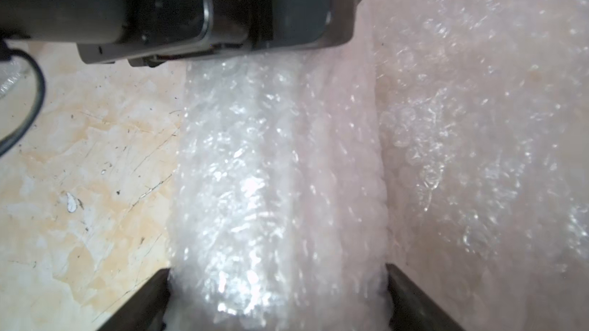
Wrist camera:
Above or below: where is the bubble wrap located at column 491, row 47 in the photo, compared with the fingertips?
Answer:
above
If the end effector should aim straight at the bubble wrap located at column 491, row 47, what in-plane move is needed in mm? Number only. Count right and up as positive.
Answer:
[+138, +74]
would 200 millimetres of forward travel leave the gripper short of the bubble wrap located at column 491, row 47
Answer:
no
